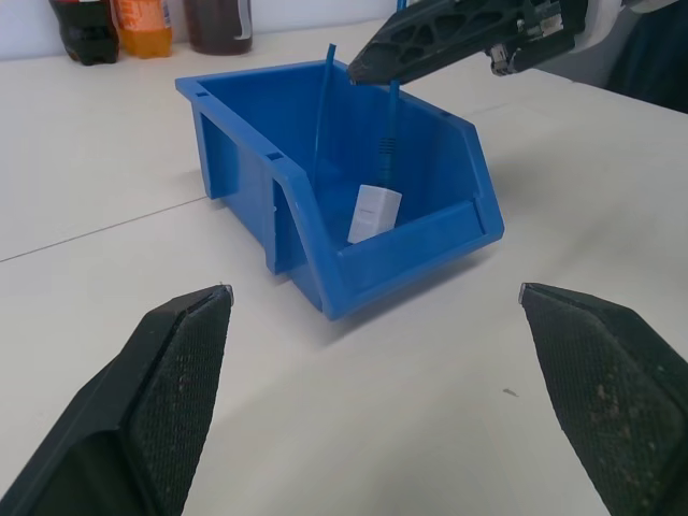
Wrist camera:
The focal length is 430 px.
<question>The surface at column 184, row 89 to the surface at column 344, row 258, how far? Reply in plain English.</question>
<answer>Best guess: 6.4in.</answer>
<question>Depth to the surface at column 459, row 180, please. Reply in plain English.</question>
<answer>The surface at column 459, row 180 sits about 9.8in away.</answer>
<question>From the camera's point of view, is the surface at column 62, row 30 or the surface at column 604, row 326 farther away? Reply in plain English.</question>
<answer>the surface at column 62, row 30</answer>
<question>Can you tell how far the surface at column 344, row 258 is from the camera? Reply in plain English.</question>
<answer>It's about 7.9in away.</answer>
<question>Which object, the surface at column 184, row 89 or the surface at column 147, row 354, has more distance to the camera? Reply in plain English.</question>
<answer>The surface at column 184, row 89, I'd say.</answer>
<question>What's the z-distance of the surface at column 321, row 361 from the camera? Reply in plain English.</question>
<answer>Roughly 8.5in from the viewpoint.</answer>
<question>I'd like to know the distance between the surface at column 147, row 354 and the surface at column 459, row 180. Reply in plain English.</question>
<answer>Close to 8.5in.</answer>
